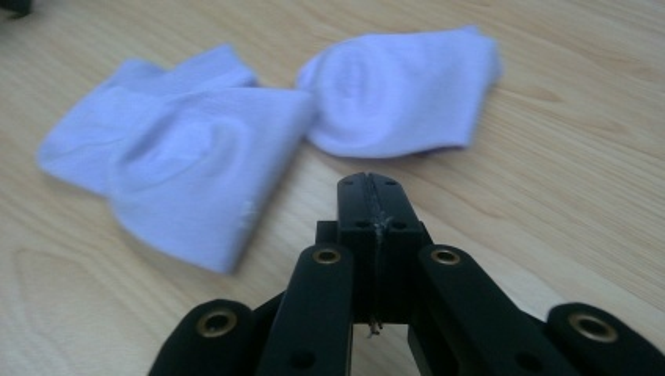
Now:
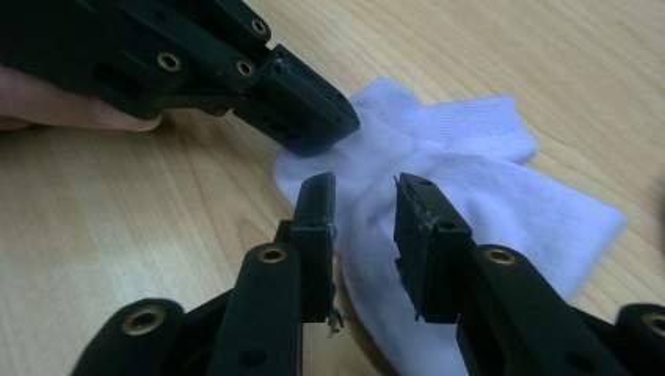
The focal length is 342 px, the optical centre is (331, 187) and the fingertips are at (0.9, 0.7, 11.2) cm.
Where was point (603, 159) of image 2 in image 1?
[265, 68]
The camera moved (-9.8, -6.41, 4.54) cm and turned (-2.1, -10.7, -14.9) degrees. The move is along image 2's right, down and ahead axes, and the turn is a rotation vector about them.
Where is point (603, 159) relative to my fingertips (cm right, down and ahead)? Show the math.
Same point in image 1: (265, 68)
Lens distortion: small
Without the rotation = (265, 68) rotated by (2.1, 10.7, 14.9) degrees = (363, 50)
Shift in x = 363 - 603 = -240 px
Pixels from centre = 363 - 331 = 32 px
Depth = (focal length * move right - pixels from centre * move ahead) / shift = (342 * (-9.8) - 32 * 4.54) / (-240) = (-3351.6 - 145.28) / (-240) = -3496.88 / (-240) = 14.6 cm
Right of the camera = (x - centre x) * depth / focal length = (603 - 331) * 14.6 / 342 = 11.6 cm
Down from the camera = (y - centre y) * depth / focal length = (159 - 187) * 14.6 / 342 = -1.2 cm
Offset = (right, down, depth) - fingertips = (11.6, -1.2, 14.6) - (0.9, 0.7, 11.2) = (10.7, -1.9, 3.4) cm
Is that point where the fingertips would close? no
